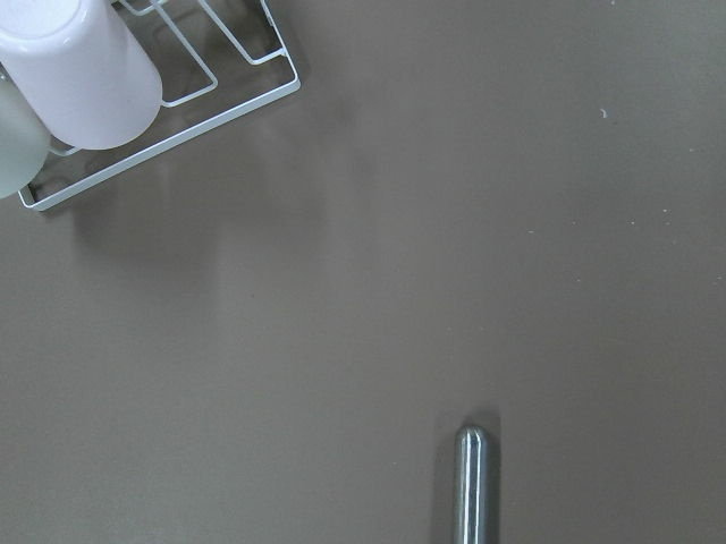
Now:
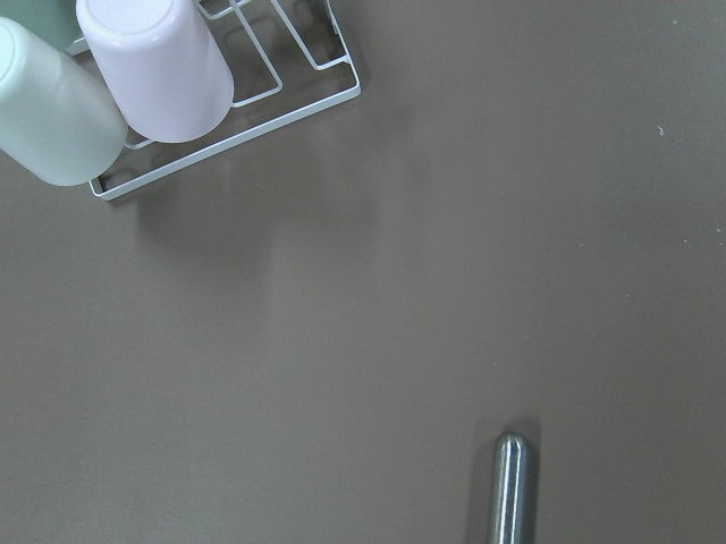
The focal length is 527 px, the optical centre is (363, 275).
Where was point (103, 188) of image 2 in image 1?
[35, 199]
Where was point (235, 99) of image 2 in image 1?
[167, 98]
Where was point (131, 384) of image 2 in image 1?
[78, 402]
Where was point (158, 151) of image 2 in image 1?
[91, 157]
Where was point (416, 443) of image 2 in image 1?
[377, 442]
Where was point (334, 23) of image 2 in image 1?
[267, 14]
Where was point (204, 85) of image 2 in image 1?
[127, 88]
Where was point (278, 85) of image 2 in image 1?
[213, 82]
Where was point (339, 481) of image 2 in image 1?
[301, 486]
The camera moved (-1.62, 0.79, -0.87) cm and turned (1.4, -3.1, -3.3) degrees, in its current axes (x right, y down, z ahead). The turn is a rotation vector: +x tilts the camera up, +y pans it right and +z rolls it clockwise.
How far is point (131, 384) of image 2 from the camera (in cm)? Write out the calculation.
Match in image 1: (78, 402)
Lens distortion: small
With the camera's turn undone = (78, 402) rotated by (-1.4, 3.1, 3.3) degrees = (105, 397)
Parallax in x = 105 - 131 = -26 px
Pixels from centre = 105 - 363 = -258 px
Depth = (focal length · move right - pixels from centre · move ahead) / parallax = (527 · (-1.62) - (-258) · (-0.87)) / (-26) = (-853.74 - 224.46) / (-26) = -1078.2 / (-26) = 41.5 cm
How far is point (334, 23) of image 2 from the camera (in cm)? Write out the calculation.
Match in image 1: (267, 14)
Lens distortion: small
With the camera's turn undone = (267, 14) rotated by (-1.4, 3.1, 3.3) degrees = (312, 28)
Parallax in x = 312 - 334 = -22 px
Pixels from centre = 312 - 363 = -51 px
Depth = (focal length · move right - pixels from centre · move ahead) / parallax = (527 · (-1.62) - (-51) · (-0.87)) / (-22) = (-853.74 - 44.37) / (-22) = -898.11 / (-22) = 40.8 cm
